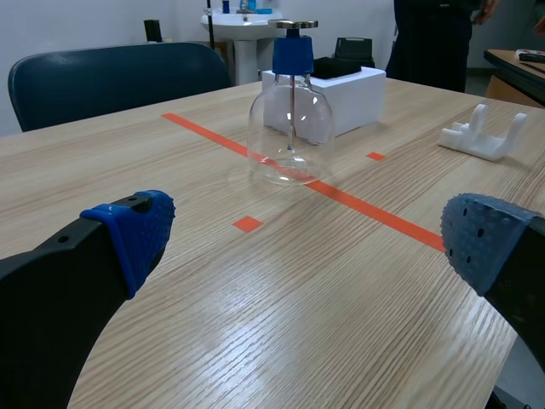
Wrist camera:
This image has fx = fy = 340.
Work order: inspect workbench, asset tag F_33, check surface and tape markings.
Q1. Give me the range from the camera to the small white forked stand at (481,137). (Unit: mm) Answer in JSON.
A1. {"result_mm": 437}

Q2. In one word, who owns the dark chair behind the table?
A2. Unknown

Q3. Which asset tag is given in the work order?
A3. F_33

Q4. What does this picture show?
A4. A gripper with blue textured fingertips is over a wood-grain table marked with orange tape, with a clear glass vessel, a white box and a white pronged holder on it.

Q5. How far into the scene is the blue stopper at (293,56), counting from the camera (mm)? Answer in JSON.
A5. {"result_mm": 306}

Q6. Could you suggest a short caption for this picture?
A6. Glassware on a wooden table

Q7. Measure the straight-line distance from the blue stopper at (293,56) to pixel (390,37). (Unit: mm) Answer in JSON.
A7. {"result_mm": 2762}

